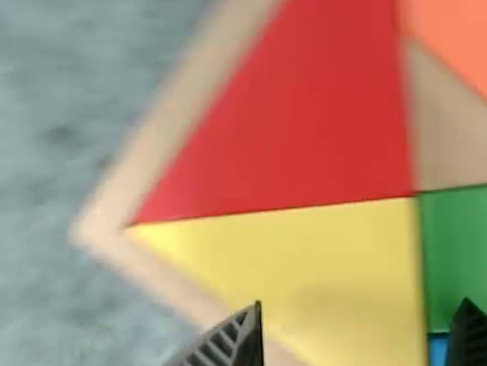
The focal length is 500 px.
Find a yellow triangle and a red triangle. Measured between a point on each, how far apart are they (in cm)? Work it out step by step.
Yellow triangle: pixel (333, 271), depth ≈ 12.3 cm
Red triangle: pixel (306, 129), depth ≈ 11.3 cm
Difference in the image plane ≈ 3.3 cm
Depth difference = 12.3 − 11.3 = 1.0 cm
Straight-line distance = √(difference in the image plane² + depth difference²) = √(3.3² + 1.0²) = 3.4 cm
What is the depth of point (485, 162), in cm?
11.5
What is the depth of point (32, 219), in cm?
13.0
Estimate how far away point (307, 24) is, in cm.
10.8
